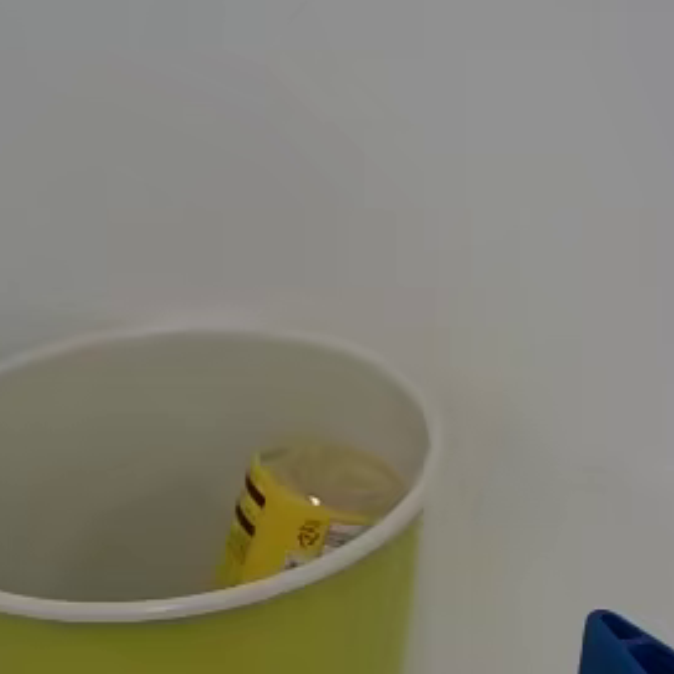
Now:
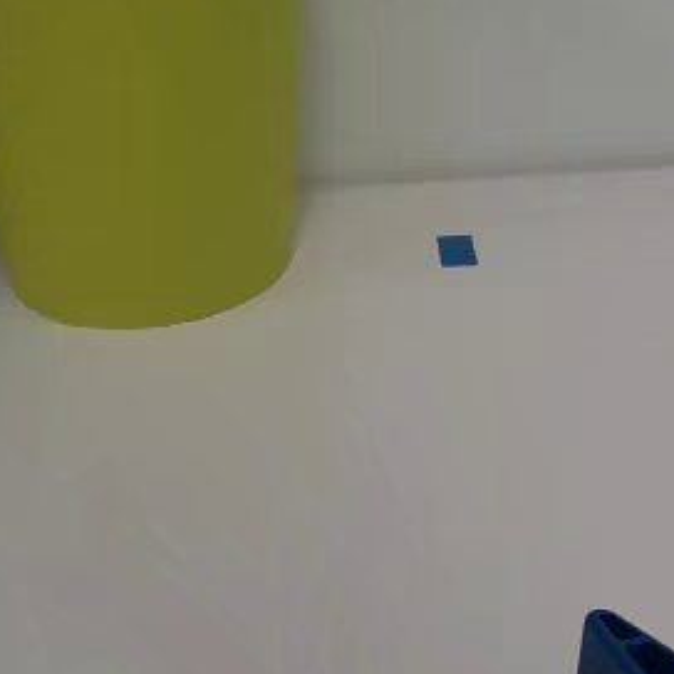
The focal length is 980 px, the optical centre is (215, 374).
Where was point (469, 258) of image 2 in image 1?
out of view
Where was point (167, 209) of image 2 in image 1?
out of view
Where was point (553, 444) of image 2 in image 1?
out of view
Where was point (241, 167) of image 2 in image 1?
out of view
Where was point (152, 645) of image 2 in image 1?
out of view
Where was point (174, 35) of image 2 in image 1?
out of view
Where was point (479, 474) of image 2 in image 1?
out of view
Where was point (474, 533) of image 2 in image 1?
out of view
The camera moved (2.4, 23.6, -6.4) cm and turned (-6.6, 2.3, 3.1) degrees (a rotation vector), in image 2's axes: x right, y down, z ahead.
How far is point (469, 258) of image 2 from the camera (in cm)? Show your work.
Same point in image 1: out of view, so can't triangulate
Depth ~ 51.3 cm
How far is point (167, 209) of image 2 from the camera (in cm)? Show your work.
Same point in image 1: out of view, so can't triangulate
Depth ~ 44.5 cm
